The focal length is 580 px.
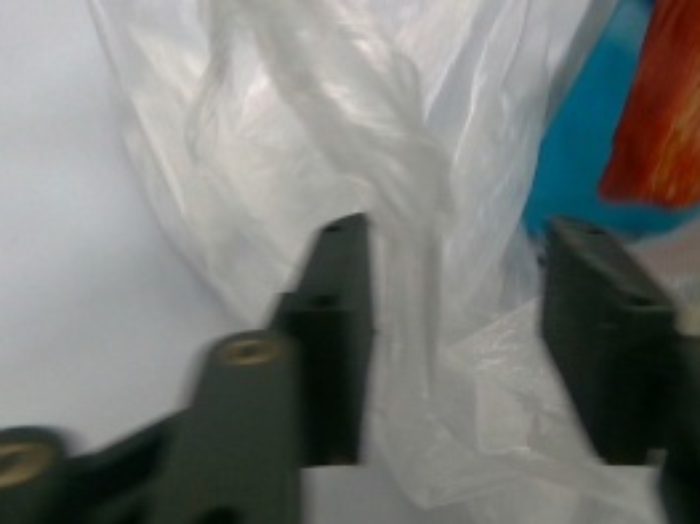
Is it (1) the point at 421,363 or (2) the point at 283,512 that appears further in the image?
(1) the point at 421,363

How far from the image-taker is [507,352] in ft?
0.504

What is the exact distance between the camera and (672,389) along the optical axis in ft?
0.231

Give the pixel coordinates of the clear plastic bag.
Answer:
(416, 224)

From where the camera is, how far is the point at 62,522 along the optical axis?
57 millimetres

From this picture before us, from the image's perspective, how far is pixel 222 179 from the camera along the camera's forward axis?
6.94 inches

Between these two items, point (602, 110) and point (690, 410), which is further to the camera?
point (602, 110)

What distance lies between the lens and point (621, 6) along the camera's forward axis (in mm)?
124

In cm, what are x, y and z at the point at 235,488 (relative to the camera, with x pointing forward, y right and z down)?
(5.4, -1.0, 2.1)

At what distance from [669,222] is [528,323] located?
6.5 centimetres

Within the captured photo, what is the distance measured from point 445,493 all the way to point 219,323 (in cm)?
7.2

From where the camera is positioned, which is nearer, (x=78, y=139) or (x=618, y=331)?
(x=618, y=331)

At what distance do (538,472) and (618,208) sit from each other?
0.288 feet

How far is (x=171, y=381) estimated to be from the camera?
5.77 inches

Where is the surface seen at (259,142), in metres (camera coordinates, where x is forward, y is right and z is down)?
(0.180, -0.027, -0.036)

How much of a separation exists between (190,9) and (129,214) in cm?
7.9

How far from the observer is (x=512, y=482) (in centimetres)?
13.7

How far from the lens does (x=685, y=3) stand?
120 mm
